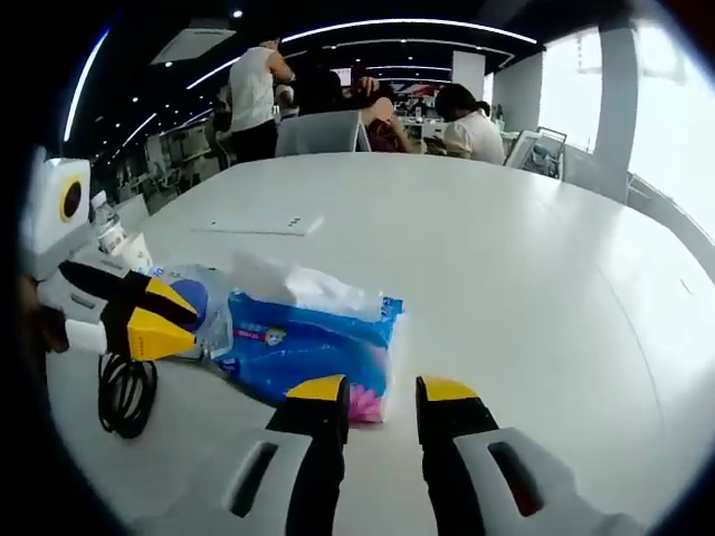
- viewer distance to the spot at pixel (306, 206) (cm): 42.4
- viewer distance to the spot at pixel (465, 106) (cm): 103.6
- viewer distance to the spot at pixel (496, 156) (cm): 106.9
